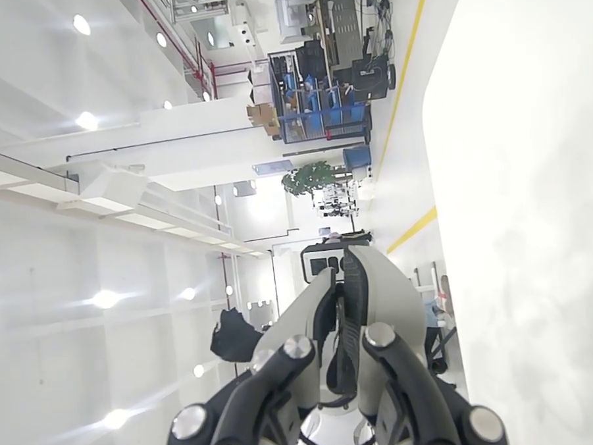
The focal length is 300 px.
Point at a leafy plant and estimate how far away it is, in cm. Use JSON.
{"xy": [307, 178], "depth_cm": 598.3}
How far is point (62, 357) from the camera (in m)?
3.918
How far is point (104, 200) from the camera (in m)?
4.678
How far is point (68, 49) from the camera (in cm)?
420.4
